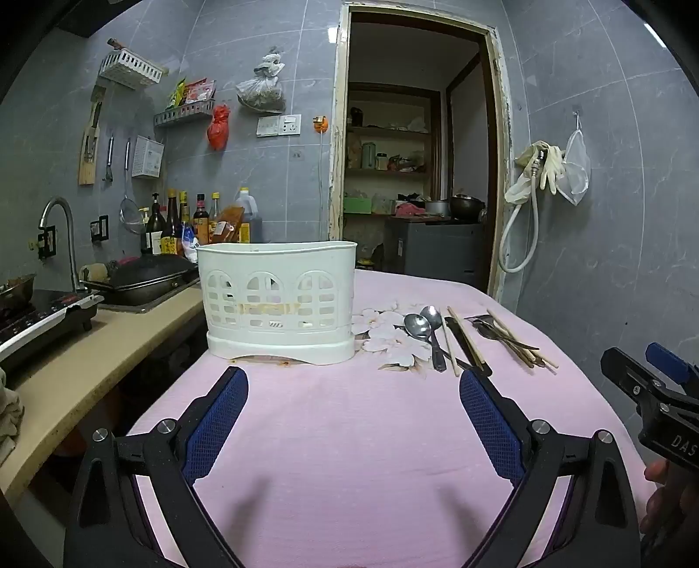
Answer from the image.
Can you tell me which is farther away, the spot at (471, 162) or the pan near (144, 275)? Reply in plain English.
Comparing how far the spot at (471, 162) and the pan near (144, 275) are from the camera, the farther is the spot at (471, 162).
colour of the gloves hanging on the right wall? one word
cream
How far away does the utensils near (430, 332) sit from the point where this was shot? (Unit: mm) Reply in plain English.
Seen from the camera, the utensils near (430, 332) lies at a depth of 379 mm.
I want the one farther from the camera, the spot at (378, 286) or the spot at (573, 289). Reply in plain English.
Between the spot at (378, 286) and the spot at (573, 289), the greater distance from the camera belongs to the spot at (573, 289).
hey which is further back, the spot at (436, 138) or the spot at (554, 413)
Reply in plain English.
Comparing how far the spot at (436, 138) and the spot at (554, 413) are from the camera, the farther is the spot at (436, 138).
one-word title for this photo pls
Kitchen
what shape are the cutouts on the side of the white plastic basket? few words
arched, with grid slats
